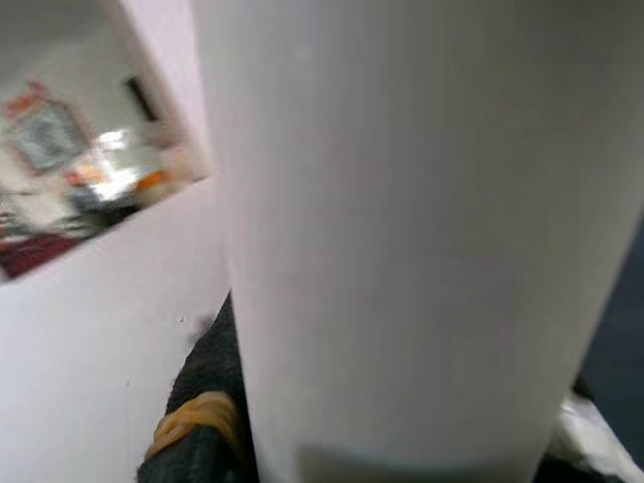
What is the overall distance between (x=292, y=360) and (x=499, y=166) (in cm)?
3.7

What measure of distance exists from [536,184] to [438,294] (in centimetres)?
1.7

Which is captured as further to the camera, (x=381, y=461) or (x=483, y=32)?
(x=381, y=461)

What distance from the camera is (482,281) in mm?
49

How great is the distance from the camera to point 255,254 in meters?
0.055

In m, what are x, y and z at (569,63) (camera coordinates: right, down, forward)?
(0.025, -0.017, 0.042)

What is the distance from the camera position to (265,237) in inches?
2.09

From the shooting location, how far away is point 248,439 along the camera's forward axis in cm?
6.6

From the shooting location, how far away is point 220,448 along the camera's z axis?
0.202 ft

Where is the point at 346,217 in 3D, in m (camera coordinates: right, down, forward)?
(0.003, -0.002, 0.047)

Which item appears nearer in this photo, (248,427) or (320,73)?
(320,73)

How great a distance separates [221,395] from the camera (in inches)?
2.60

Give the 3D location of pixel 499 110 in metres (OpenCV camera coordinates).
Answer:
(0.018, -0.013, 0.042)

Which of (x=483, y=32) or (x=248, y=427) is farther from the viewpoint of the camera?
(x=248, y=427)

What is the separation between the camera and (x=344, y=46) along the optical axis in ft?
0.137

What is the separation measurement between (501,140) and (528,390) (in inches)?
1.46

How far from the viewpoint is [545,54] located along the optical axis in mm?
41

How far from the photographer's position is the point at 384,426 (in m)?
0.059

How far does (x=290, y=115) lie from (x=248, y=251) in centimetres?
2.0
